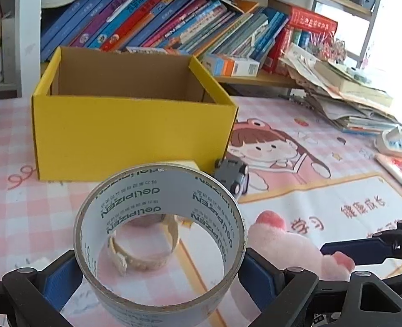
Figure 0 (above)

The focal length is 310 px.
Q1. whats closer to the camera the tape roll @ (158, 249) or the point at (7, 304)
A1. point at (7, 304)

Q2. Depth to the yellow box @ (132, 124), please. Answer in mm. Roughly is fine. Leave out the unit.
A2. 344

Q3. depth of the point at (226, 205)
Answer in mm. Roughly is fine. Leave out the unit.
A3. 147

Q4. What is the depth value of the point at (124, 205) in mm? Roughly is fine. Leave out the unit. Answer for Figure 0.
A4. 164

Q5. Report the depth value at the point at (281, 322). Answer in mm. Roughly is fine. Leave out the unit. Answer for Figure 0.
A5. 68

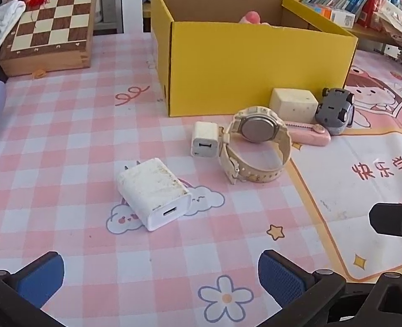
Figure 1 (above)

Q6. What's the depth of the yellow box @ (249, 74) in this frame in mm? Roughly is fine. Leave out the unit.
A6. 348

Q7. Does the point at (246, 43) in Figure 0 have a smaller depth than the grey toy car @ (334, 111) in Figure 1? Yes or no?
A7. No

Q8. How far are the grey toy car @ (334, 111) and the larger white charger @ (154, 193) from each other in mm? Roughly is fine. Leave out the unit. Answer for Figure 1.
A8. 246

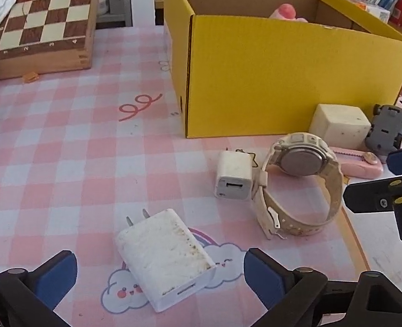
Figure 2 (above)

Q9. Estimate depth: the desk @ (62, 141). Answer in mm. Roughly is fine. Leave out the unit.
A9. 276

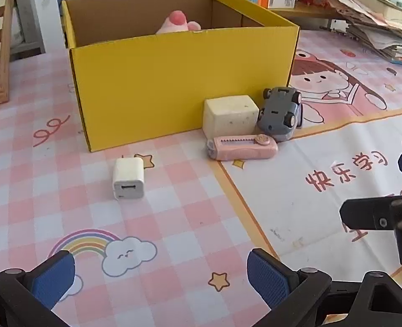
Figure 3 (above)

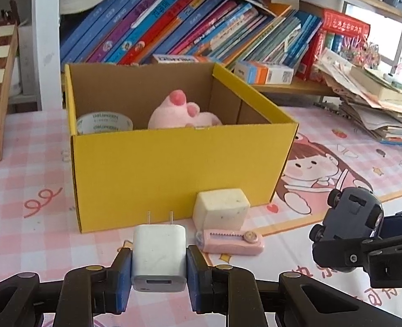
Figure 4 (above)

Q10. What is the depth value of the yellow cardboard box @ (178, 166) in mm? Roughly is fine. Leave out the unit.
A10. 300

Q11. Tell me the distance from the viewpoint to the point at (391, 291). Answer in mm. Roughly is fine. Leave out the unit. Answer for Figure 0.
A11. 77

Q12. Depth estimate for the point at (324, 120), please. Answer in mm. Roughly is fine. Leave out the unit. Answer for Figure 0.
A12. 775

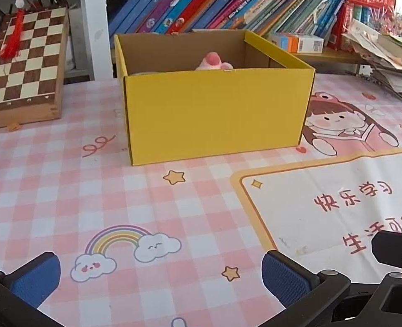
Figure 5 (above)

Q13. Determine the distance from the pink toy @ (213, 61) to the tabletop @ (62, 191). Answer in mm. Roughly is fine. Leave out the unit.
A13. 299

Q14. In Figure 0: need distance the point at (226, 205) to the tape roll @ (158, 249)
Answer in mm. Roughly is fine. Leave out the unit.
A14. 192

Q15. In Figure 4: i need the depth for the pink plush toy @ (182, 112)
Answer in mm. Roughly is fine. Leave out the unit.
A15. 415

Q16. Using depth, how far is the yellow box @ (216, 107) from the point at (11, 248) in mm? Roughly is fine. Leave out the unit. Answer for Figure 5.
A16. 274

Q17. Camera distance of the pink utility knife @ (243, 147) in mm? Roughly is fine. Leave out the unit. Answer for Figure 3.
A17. 312

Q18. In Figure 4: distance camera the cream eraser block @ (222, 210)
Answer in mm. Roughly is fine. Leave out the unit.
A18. 320

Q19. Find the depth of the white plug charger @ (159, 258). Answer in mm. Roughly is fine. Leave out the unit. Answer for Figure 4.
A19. 134

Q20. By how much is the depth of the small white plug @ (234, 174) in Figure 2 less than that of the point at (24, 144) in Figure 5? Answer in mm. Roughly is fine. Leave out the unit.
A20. 180

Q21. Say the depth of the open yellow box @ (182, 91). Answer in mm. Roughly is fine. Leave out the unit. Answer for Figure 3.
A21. 306

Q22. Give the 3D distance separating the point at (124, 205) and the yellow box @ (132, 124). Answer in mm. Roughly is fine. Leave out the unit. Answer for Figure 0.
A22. 195

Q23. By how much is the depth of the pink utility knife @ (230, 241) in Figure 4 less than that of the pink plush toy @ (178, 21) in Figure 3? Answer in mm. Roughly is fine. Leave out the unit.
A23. 79

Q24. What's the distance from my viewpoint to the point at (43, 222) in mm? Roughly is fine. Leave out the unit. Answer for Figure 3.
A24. 245

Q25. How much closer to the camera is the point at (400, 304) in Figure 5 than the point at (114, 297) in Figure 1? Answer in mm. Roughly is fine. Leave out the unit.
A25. 126

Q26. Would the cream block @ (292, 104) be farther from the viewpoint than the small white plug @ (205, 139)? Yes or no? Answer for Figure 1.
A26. Yes

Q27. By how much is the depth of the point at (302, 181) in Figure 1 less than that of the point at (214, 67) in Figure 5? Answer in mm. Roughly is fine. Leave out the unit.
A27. 162

